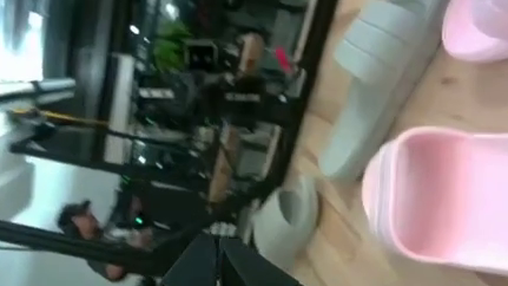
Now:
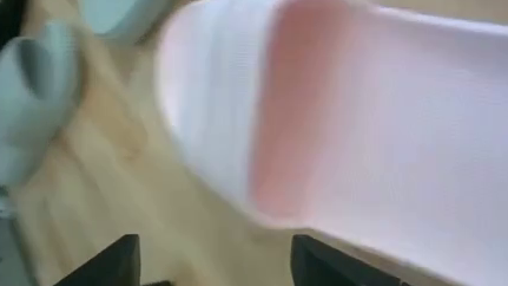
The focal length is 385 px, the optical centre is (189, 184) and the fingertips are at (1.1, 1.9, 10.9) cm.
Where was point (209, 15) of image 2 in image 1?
[381, 154]
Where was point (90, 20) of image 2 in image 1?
[324, 169]
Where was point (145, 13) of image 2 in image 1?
[361, 158]
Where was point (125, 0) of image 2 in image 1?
[346, 151]
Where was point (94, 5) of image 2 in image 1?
[327, 160]
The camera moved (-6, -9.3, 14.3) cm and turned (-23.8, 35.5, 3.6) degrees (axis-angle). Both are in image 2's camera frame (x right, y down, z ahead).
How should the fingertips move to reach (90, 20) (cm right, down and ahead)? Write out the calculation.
Match in image 1: (324, 169)
Lens distortion: small
Corrected for the turn = (324, 169) rotated by (23.8, -35.5, -3.6) degrees = (68, -9)
Disparity in y = -9 - 20 = -29 px
Pixels from centre = -9 - 184 = -193 px
Depth = (focal length · move down - pixels from centre · move ahead) / disparity = (385 · (-9.3) - (-193) · 14.3) / (-29) = (-3580.5 - (-2759.9)) / (-29) = -820.6 / (-29) = 28.3 cm
Right of the camera = (x - centre x) · depth / focal length = (90 - 189) · 28.3 / 385 = -7.3 cm
Down from the camera = (y - centre y) · depth / focal length = (20 - 184) · 28.3 / 385 = -12.1 cm
Offset = (right, down, depth) - fingertips = (-7.3, -12.1, 28.3) - (1.1, 1.9, 10.9) = (-8.4, -14.0, 17.4) cm
Between the fingers? no
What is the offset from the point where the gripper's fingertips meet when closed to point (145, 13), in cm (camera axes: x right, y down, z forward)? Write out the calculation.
Match in image 1: (361, 158)
Lens distortion: small, but there's too little parallax to triangulate reliably
Depth ≈ 27.1 cm
Right of the camera = (x - centre x) · depth / focal length = (145 - 189) · 27.1 / 385 = -3.1 cm
Down from the camera = (y - centre y) · depth / focal length = (13 - 184) · 27.1 / 385 = -12.0 cm
Offset = (right, down, depth) - fingertips = (-3.1, -12.0, 27.1) - (1.1, 1.9, 10.9) = (-4.2, -13.9, 16.2) cm
Between the fingers? no
